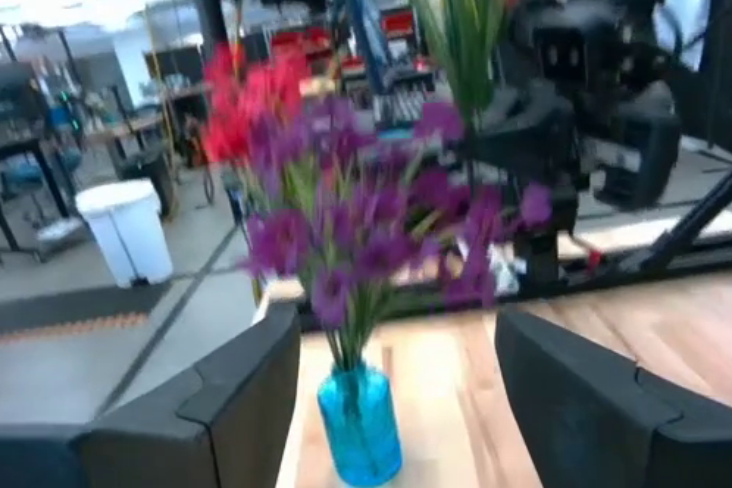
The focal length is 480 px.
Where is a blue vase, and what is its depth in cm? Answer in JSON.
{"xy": [354, 394], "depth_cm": 38.5}
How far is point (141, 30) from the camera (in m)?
4.67
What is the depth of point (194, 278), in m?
2.99
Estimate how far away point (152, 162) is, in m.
4.15
